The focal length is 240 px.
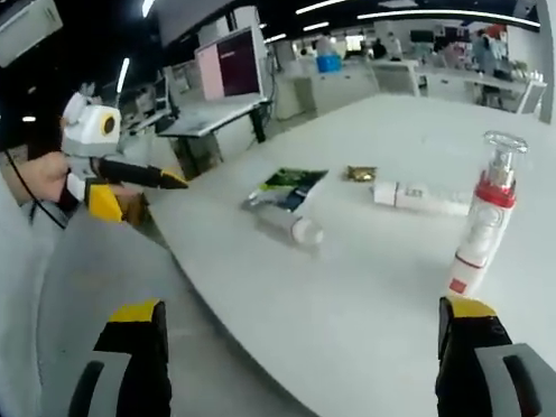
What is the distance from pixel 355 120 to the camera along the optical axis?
737 millimetres

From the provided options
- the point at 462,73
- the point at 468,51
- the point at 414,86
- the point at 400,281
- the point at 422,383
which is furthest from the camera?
the point at 468,51

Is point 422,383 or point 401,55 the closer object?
point 422,383

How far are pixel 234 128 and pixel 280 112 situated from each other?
71.72 inches

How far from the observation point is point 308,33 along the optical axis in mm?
4272

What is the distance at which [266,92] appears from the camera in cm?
66.7

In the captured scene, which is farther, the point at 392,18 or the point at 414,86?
the point at 392,18

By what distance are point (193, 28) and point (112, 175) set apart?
64.3 centimetres

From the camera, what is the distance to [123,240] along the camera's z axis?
286mm

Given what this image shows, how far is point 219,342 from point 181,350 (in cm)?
4.8

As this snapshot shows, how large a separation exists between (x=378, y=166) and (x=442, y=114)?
0.49m

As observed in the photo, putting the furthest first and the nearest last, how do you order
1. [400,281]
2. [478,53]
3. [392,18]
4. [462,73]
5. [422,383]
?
[392,18] → [478,53] → [462,73] → [400,281] → [422,383]

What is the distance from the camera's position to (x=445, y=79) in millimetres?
1583

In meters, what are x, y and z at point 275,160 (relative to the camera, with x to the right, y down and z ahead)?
(-0.008, -0.120, 0.590)

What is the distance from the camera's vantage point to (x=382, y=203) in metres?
0.35

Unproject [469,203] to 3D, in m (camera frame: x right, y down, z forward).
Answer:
(0.283, -0.005, 0.271)

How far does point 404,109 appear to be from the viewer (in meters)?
0.77

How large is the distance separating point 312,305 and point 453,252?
18.6 centimetres

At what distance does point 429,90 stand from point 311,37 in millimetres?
3812

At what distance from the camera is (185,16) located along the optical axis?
22.55 inches

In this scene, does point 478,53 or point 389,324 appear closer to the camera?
point 389,324

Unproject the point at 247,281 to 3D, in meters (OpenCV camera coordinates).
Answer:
(-0.040, 0.093, 0.292)

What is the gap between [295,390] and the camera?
6.55 inches
